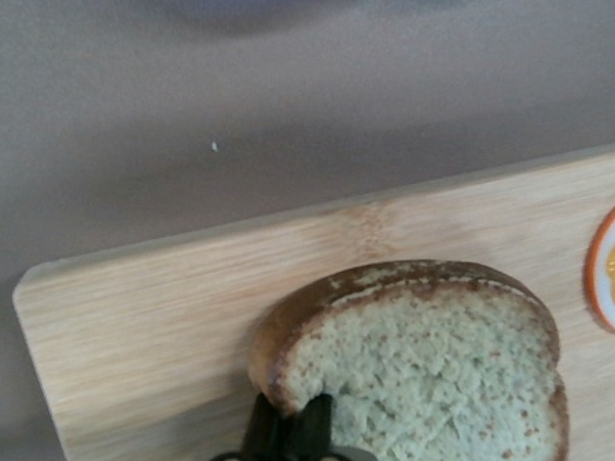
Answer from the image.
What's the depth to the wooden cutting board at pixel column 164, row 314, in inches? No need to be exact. 6in
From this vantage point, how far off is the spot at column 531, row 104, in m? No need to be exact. 0.19m
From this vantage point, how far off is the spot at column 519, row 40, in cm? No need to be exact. 18cm
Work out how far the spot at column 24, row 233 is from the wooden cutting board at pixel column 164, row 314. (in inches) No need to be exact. 2in
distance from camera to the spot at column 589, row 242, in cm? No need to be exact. 19cm
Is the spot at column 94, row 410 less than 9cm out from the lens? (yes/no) No
